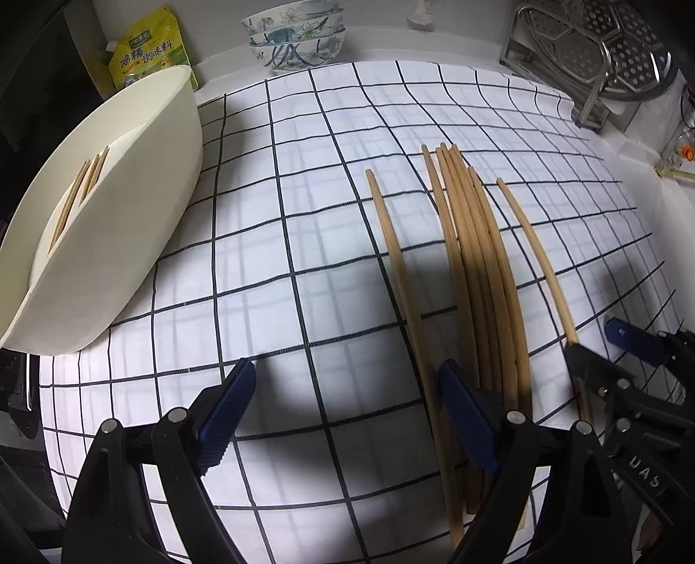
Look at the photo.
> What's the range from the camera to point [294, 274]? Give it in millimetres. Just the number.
140
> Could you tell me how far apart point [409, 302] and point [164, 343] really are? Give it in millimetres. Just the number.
140
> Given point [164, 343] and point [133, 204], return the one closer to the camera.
point [133, 204]
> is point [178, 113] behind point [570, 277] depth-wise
No.
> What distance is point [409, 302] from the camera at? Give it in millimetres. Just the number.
132
